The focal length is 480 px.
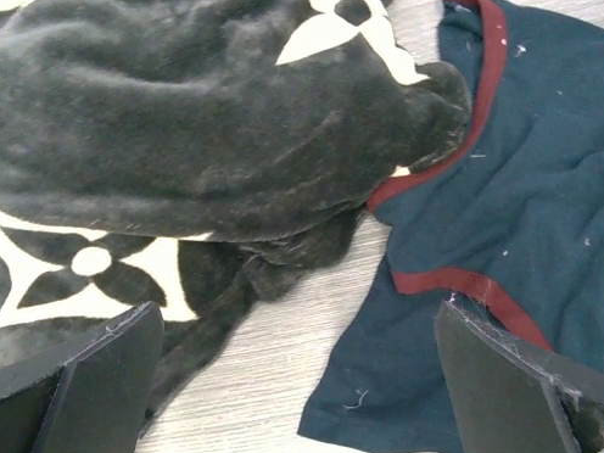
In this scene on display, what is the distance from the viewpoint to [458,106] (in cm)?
36.7

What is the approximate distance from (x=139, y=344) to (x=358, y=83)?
0.821 ft

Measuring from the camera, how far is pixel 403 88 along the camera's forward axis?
0.362 metres

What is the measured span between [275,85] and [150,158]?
9.1 cm

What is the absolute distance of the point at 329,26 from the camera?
0.357 meters

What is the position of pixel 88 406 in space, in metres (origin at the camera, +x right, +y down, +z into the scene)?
(-0.045, 0.038, 0.099)

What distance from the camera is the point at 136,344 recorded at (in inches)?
5.03

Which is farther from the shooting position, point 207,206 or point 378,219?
point 378,219

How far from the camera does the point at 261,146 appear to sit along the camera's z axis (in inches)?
11.67

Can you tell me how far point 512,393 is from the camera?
0.095 m

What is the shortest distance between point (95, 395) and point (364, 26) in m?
0.340

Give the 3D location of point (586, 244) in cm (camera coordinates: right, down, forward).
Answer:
(18.8, 1.2, 31.3)

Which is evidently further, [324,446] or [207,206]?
[324,446]

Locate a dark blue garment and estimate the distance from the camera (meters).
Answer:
(554, 205), 0.330 meters

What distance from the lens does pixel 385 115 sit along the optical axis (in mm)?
335

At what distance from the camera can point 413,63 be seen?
1.259 ft

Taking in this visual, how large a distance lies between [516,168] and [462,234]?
63mm

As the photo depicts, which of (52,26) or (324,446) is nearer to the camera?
(52,26)
